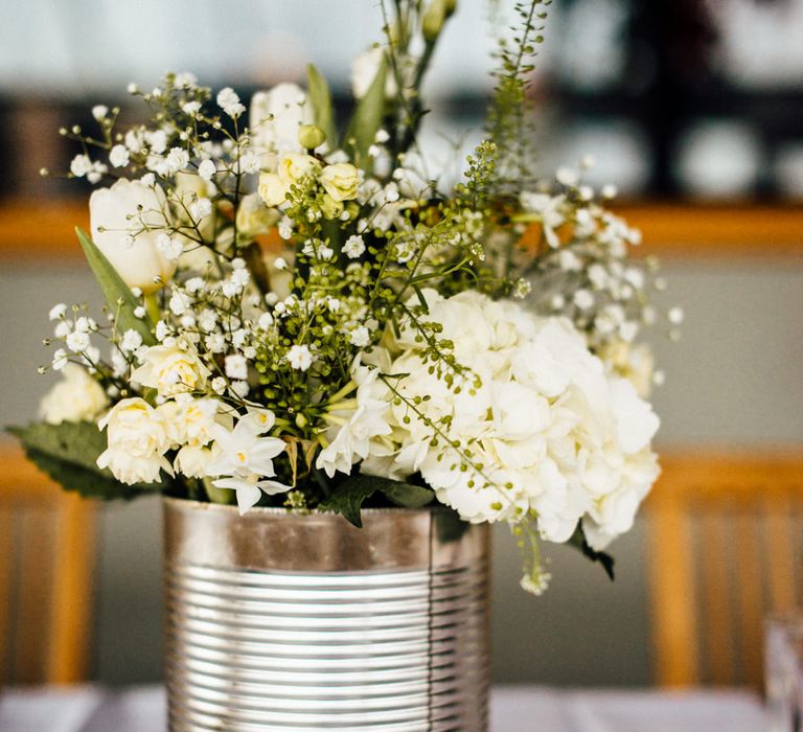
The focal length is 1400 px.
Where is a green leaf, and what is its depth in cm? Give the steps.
Location: (74, 458)
Endpoints: (9, 427), (159, 489)
Apparent size = sqrt((159 - 9)^2 + (489 - 427)^2) = 162 px
Real size ≈ 8.3 cm
Depth = focal length * real size / apparent size = 1400 * 8.3 / 162 = 71.7 cm
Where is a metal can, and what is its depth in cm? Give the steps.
Location: (324, 621)
Endpoints: (167, 612), (487, 631)
Apparent size = sqrt((487 - 167)^2 + (631 - 612)^2) = 321 px
Real size ≈ 15.1 cm
Depth = focal length * real size / apparent size = 1400 * 15.1 / 321 = 65.9 cm
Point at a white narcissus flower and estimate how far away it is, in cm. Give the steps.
Location: (357, 424)
Endpoints: (330, 477), (379, 371)
Apparent size = sqrt((379 - 330)^2 + (477 - 371)^2) = 117 px
Real size ≈ 5.2 cm
Depth = focal length * real size / apparent size = 1400 * 5.2 / 117 = 62.2 cm
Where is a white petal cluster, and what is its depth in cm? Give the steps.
Location: (519, 424)
Endpoints: (390, 351), (644, 493)
Apparent size = sqrt((644 - 390)^2 + (493 - 351)^2) = 291 px
Real size ≈ 13.5 cm
Depth = focal length * real size / apparent size = 1400 * 13.5 / 291 = 64.9 cm
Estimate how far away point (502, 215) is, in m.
0.756
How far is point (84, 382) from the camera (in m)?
0.738
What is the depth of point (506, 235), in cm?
77.9
